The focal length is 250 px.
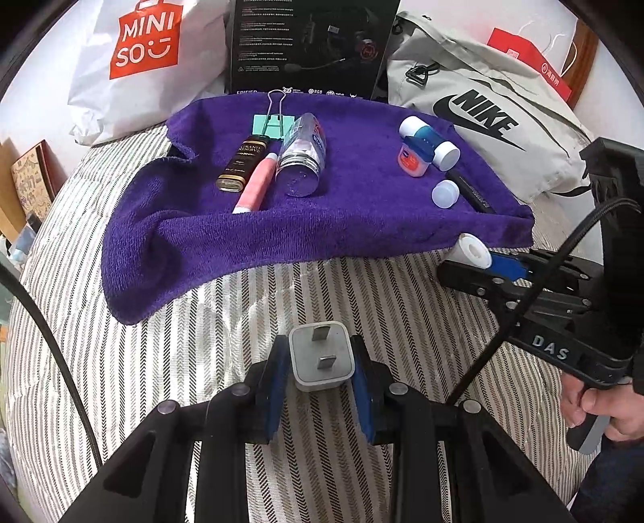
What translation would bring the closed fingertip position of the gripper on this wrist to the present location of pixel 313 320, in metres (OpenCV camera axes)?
(-0.003, -0.011, 0.006)

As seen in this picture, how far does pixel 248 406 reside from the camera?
0.071 m

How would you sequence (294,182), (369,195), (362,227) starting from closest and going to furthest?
(362,227)
(294,182)
(369,195)

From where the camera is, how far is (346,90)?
0.930ft

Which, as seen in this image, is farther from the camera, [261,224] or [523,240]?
[523,240]

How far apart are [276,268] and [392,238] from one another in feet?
0.244

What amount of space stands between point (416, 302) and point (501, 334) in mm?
67

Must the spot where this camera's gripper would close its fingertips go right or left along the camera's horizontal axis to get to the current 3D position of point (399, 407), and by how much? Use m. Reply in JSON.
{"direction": "right", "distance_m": 0.027}

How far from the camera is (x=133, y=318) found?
0.353 feet

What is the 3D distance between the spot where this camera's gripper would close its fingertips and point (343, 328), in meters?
0.030

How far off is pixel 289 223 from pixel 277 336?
58 mm

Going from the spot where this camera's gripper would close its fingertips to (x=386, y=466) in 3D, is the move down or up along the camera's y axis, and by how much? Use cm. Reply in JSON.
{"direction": "down", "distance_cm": 6.3}

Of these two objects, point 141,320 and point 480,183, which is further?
point 480,183

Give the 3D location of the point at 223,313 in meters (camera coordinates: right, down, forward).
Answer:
(-0.053, 0.019, 0.130)

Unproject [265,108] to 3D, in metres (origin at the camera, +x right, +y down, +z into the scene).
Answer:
(-0.060, -0.191, 0.225)

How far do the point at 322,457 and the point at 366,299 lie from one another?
3.69 inches

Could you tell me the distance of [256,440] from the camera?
6.3 centimetres

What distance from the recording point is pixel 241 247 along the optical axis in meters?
0.131

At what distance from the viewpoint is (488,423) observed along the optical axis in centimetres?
5.4

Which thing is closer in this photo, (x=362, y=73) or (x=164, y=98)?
(x=164, y=98)

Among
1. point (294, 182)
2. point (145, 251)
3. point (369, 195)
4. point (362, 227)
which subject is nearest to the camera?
point (145, 251)

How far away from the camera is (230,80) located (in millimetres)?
240

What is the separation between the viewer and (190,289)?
0.133 metres

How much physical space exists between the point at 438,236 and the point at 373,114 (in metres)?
0.201

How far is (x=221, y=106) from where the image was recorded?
20.8cm

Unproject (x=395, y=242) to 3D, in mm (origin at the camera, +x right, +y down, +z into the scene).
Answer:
(50, -23, 153)

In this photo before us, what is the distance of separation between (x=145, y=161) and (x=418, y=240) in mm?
273
